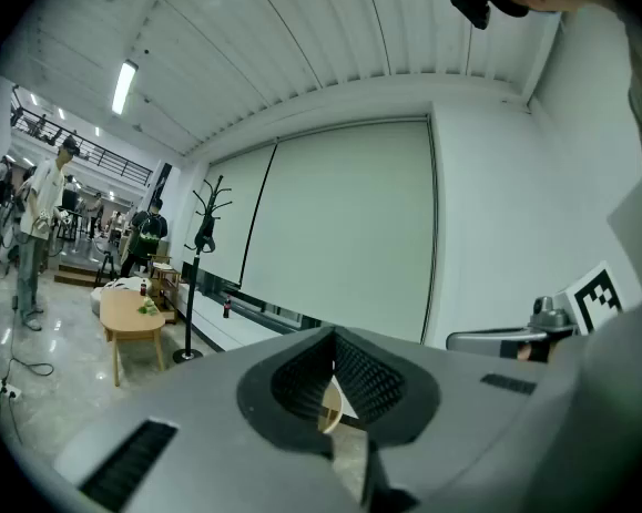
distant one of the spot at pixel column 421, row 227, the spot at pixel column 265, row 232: The spot at pixel column 265, row 232
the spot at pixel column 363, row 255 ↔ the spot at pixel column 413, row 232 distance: 0.4 meters
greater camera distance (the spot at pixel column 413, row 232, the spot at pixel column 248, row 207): The spot at pixel column 248, row 207
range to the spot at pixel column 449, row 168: 0.8 meters
